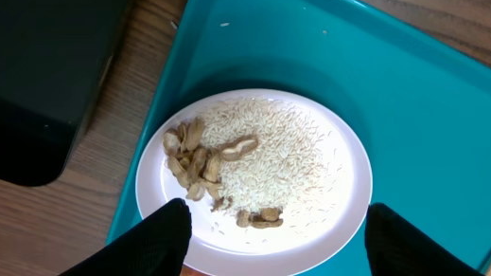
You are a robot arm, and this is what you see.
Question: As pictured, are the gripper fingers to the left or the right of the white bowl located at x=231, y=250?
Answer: right

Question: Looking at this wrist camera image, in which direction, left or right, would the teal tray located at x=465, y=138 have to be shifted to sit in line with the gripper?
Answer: left

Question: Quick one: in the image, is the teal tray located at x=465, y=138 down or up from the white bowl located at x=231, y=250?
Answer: up

